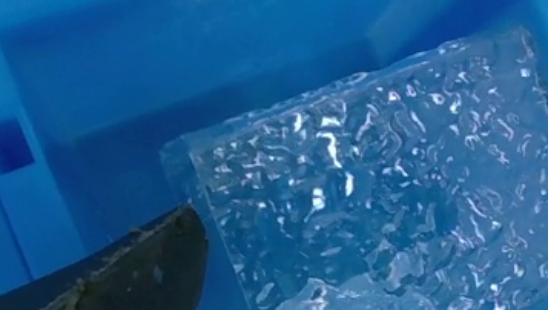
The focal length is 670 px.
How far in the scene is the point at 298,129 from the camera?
16.5 centimetres

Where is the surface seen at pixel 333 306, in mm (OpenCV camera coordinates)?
(15, 36, 159)

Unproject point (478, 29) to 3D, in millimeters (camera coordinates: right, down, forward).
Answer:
(64, -39, 201)

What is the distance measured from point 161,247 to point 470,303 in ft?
0.269

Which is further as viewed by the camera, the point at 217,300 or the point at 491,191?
the point at 217,300

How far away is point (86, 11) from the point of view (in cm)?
16.2

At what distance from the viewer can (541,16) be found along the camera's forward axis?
0.175 m

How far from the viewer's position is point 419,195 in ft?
0.550

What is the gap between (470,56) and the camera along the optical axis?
177 mm

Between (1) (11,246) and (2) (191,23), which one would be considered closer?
(1) (11,246)

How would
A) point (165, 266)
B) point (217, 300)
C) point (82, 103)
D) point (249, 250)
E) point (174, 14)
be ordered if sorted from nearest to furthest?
point (165, 266) → point (249, 250) → point (174, 14) → point (82, 103) → point (217, 300)

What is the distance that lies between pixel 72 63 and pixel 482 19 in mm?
118

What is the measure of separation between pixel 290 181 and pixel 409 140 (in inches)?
1.30

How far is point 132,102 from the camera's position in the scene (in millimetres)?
240

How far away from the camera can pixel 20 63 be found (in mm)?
173

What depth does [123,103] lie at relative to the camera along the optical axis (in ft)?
0.782

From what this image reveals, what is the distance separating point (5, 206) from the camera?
14.8 centimetres

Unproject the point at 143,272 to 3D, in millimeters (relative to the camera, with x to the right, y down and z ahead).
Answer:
(-22, 20, 121)

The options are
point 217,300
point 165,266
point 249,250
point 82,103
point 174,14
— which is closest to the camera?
point 165,266

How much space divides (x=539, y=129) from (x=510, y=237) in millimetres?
32

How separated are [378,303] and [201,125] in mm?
128

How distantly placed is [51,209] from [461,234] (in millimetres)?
96
